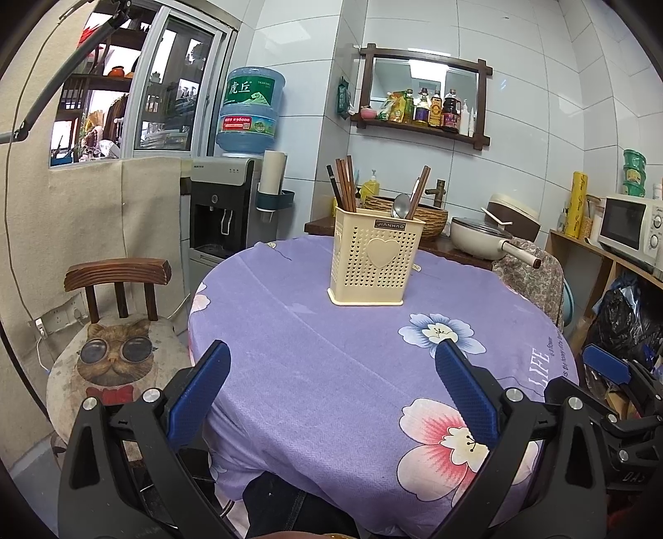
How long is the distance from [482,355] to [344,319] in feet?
0.715

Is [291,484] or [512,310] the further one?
[512,310]

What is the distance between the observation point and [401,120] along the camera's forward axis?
3.718 feet

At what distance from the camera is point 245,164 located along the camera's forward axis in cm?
83.1

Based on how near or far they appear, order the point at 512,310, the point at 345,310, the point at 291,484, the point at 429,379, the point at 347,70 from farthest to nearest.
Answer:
the point at 347,70 > the point at 512,310 > the point at 345,310 > the point at 429,379 > the point at 291,484

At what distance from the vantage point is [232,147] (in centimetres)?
91.1

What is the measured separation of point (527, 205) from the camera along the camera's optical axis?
3.592 ft

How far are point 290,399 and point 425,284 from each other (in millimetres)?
429

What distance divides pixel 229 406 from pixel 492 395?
226 mm

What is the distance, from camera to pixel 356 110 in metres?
1.241

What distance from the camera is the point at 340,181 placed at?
1.373 ft

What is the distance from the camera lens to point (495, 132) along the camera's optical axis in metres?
1.045

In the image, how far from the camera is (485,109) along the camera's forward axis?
3.349ft

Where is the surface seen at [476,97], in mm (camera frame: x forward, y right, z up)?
(1003, 804, 945)

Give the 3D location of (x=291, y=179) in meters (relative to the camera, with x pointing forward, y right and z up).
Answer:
(1.096, -0.181, 0.401)

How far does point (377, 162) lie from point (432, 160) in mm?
309

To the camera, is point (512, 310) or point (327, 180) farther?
point (327, 180)
